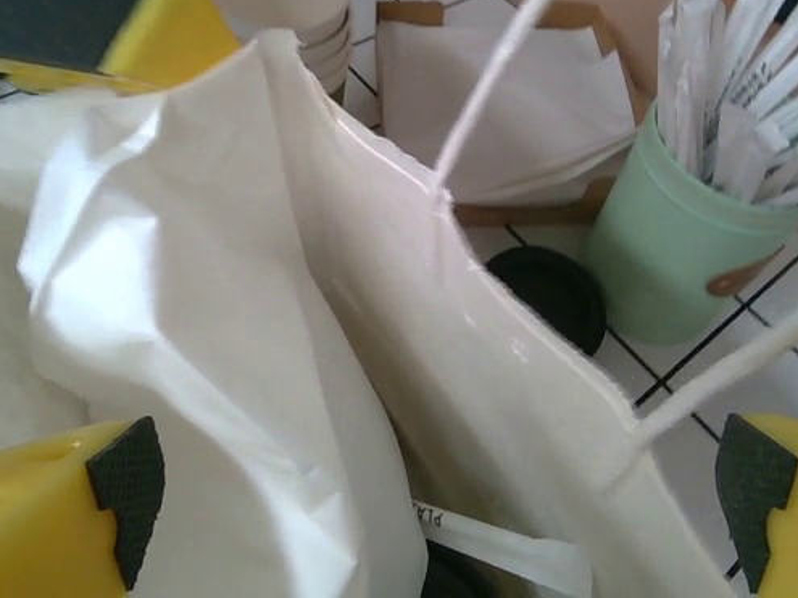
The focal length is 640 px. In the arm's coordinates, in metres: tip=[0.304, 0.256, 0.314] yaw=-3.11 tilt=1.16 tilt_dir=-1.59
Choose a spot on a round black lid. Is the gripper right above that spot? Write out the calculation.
Round black lid: at (550, 295)
Spot straight below the gripper: below the picture
Offset right in the picture ≈ 0.113 m
Offset up in the picture ≈ 0.206 m
Picture right, in the arm's axes = (cos(yaw), sin(yaw)) = (cos(-3.11), sin(-3.11)) = (-1.000, -0.032)
Picture up, in the arm's axes = (-sin(yaw), cos(yaw)) = (0.032, -1.000)
Move = offset right × picture right + offset up × picture up = 0.113 × (-1.000, -0.032) + 0.206 × (0.032, -1.000) = (-0.106, -0.210) m
New position = tip + move = (0.304, 0.256) + (-0.106, -0.210) = (0.198, 0.046) m
Length of the move = √((-0.106)² + (-0.210)²) = 0.235 m
Lined up (within 0.02 m)? 0.235 ≥ 0.02, so no
